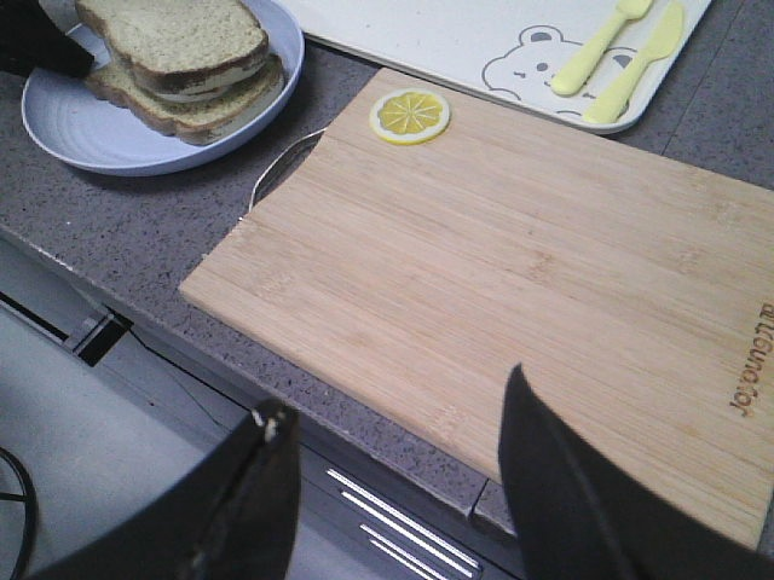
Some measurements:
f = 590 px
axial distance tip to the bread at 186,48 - 36 centimeters
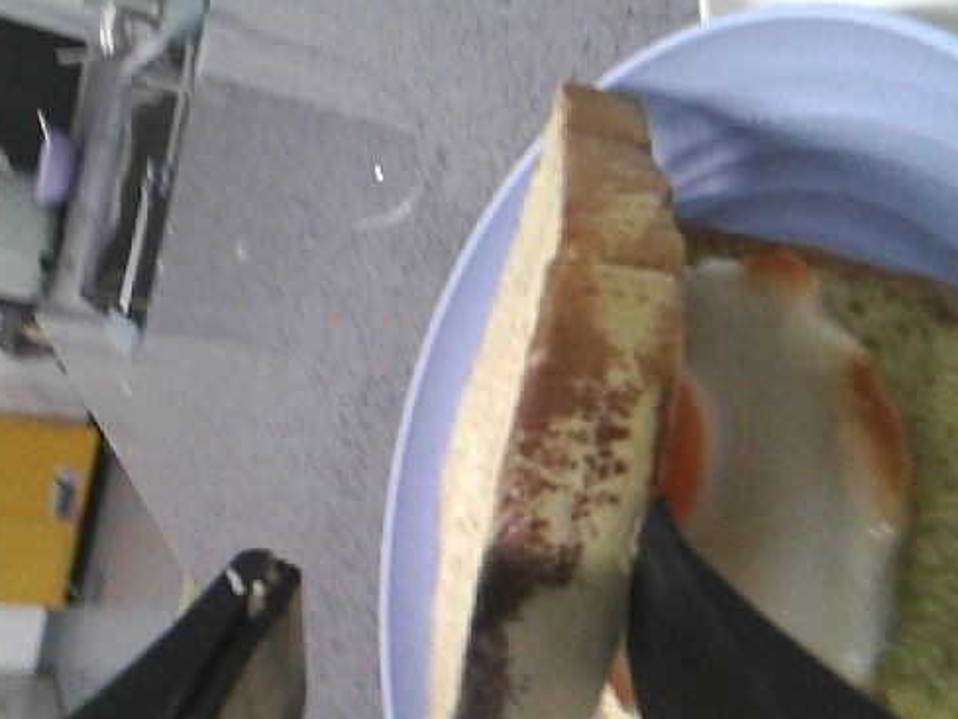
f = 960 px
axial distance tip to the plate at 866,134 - 10 centimeters
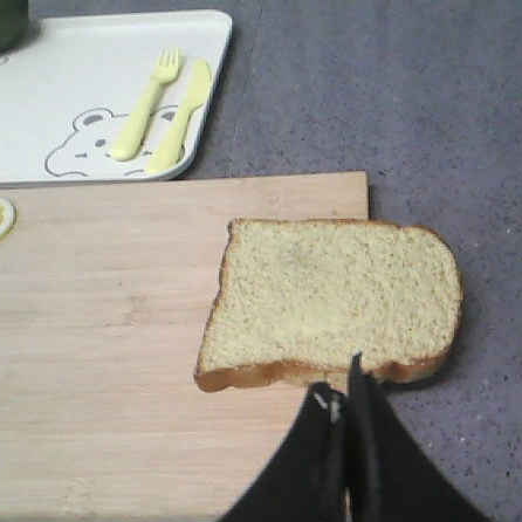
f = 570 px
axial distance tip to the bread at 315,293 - 20 centimeters
